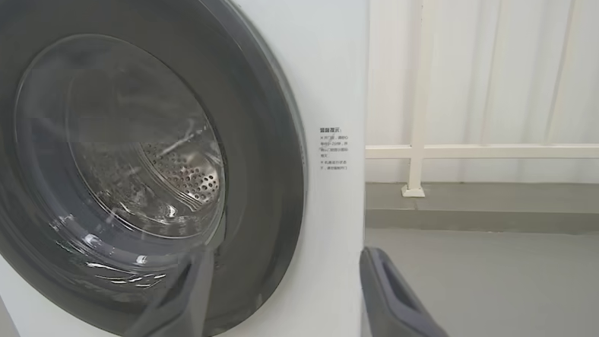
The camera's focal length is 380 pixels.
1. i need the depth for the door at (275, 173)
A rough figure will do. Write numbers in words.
thirty-five centimetres
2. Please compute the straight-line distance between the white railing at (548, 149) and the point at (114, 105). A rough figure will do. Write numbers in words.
one hundred thirteen centimetres
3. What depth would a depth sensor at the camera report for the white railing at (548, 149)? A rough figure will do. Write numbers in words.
one hundred ten centimetres
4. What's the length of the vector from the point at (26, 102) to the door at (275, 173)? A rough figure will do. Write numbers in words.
thirty-two centimetres
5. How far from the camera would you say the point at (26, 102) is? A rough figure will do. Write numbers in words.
forty-three centimetres
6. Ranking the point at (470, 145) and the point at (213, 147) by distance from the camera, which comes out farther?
the point at (470, 145)
